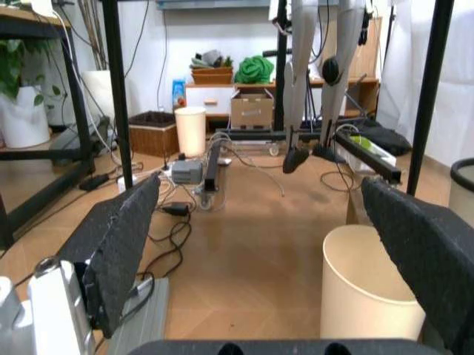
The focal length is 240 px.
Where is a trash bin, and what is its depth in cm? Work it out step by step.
Position in the image: (189, 117)
Opposite edges: (177, 133), (205, 130)
Size in pixels = sqrt((205 - 177)^2 + (133 - 130)^2) = 28 px
True size ≈ 21.9 cm
Depth = focal length * true size / size in pixels = 240 * 21.9 / 28 = 187.7 cm
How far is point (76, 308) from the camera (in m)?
0.07
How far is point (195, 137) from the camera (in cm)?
187.2
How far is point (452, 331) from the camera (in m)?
0.08
